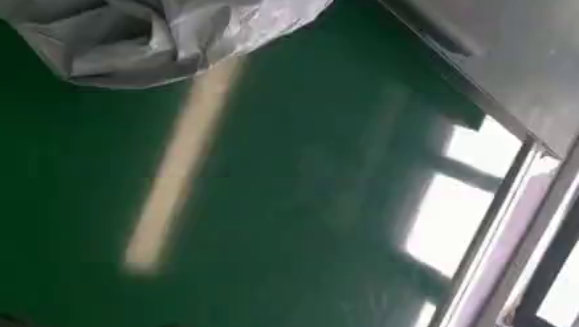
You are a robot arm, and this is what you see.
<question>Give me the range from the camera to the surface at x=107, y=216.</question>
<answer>283 millimetres.</answer>
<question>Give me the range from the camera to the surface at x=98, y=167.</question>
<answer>271 millimetres.</answer>
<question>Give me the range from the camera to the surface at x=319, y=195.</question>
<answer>395 millimetres.</answer>
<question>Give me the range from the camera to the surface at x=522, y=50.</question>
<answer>449 millimetres.</answer>
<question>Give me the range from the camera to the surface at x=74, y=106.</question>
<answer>252 millimetres.</answer>
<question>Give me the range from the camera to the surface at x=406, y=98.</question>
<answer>420 millimetres.</answer>
